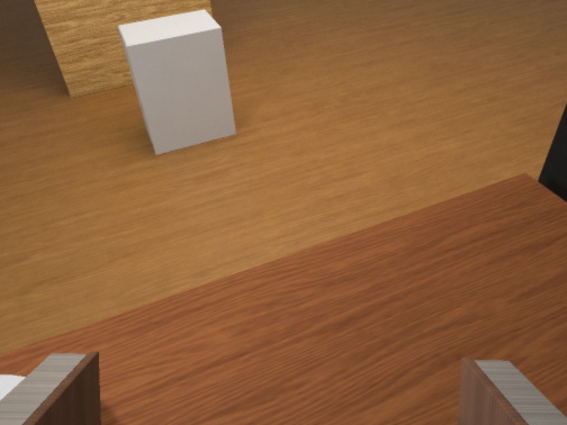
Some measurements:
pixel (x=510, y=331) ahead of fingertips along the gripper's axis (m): 0.303
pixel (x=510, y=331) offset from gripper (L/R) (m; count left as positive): -0.204
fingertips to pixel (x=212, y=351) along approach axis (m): 0.302
